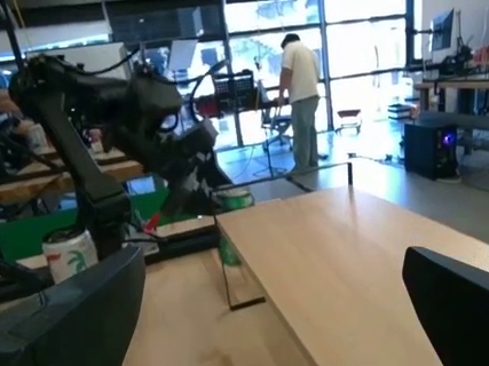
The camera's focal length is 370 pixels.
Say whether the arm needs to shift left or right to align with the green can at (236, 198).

My answer: left.

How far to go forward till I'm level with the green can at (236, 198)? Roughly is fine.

17in along the approach axis.

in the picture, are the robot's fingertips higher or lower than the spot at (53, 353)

In the picture, the robot's fingertips appear higher than the spot at (53, 353).

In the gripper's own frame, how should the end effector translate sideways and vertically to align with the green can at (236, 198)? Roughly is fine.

Go 1in to the left and 5in down.

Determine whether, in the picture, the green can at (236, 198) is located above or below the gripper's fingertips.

The green can at (236, 198) appears above the gripper's fingertips in the picture.

